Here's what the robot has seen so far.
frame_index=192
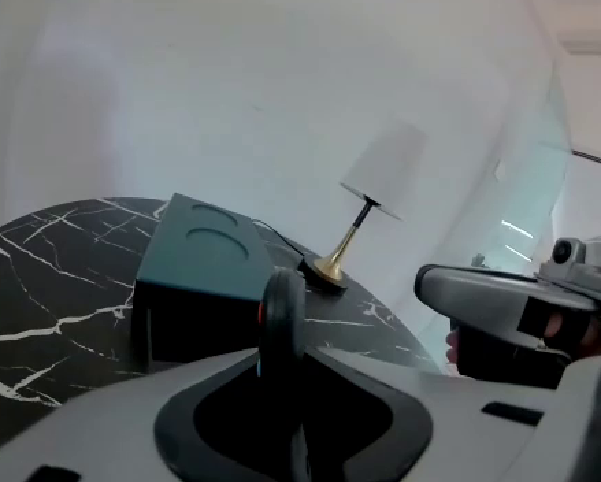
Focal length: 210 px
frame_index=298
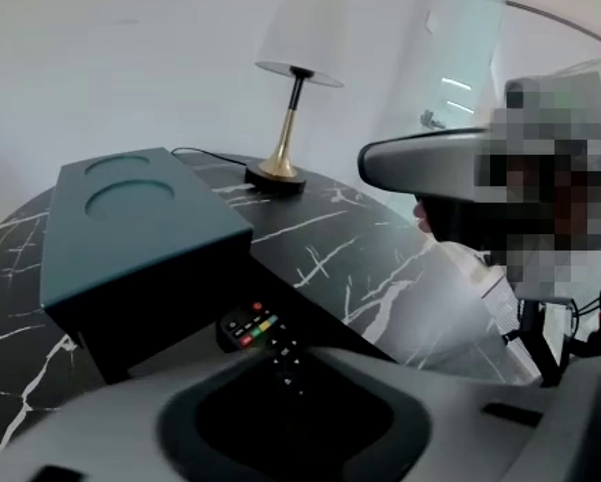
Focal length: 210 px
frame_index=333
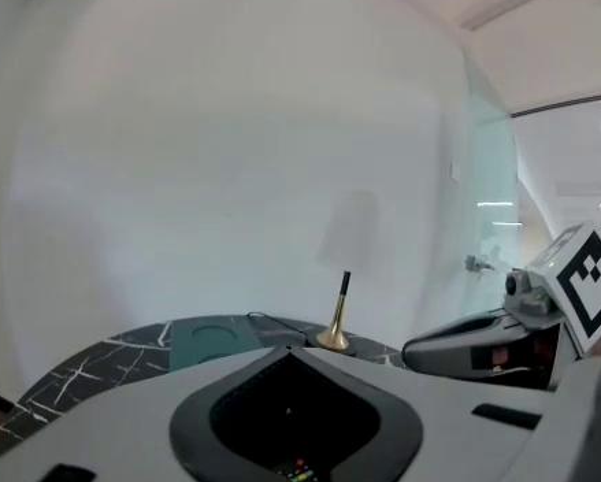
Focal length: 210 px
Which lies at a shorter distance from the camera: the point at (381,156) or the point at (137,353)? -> point at (137,353)
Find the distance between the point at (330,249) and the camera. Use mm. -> 444
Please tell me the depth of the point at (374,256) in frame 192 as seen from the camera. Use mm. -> 782
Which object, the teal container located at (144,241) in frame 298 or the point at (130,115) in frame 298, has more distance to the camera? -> point at (130,115) in frame 298
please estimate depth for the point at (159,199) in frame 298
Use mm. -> 158
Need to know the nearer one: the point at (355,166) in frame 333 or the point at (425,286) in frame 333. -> point at (355,166) in frame 333
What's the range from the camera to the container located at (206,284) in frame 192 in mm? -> 170
